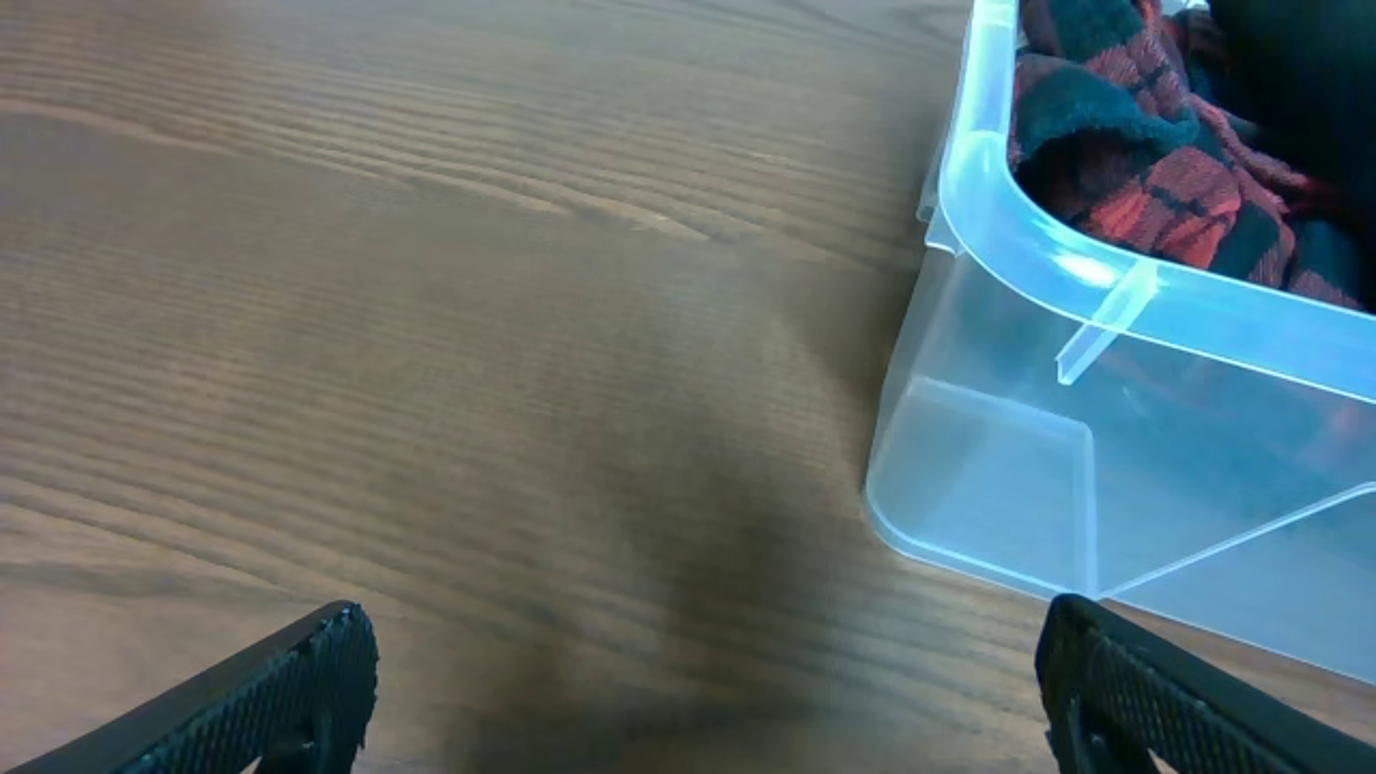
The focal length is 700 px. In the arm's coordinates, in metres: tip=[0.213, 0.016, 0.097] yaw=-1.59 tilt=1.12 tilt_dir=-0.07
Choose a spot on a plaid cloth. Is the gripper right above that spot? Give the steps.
Plaid cloth: pixel (1140, 160)
Going straight down, the gripper lands at: (646, 772)
Error right in the picture ≈ 0.099 m
Error up in the picture ≈ 0.103 m
Picture right, in the arm's axes = (cos(yaw), sin(yaw)) = (cos(-1.59), sin(-1.59)) = (-0.019, -1.000)
Picture up, in the arm's axes = (-sin(yaw), cos(yaw)) = (1.000, -0.019)
Move = error right * picture right + error up * picture up = 0.099 * (-0.019, -1.000) + 0.103 * (1.000, -0.019) = (0.101, -0.101) m
Goal = tip + move = (0.213, 0.016) + (0.101, -0.101) = (0.314, -0.085) m
Distance to move = sqrt(0.101^2 + (-0.101)^2) = 0.143 m
Lined up (within 0.02 m)? 0.143 >= 0.02, so no
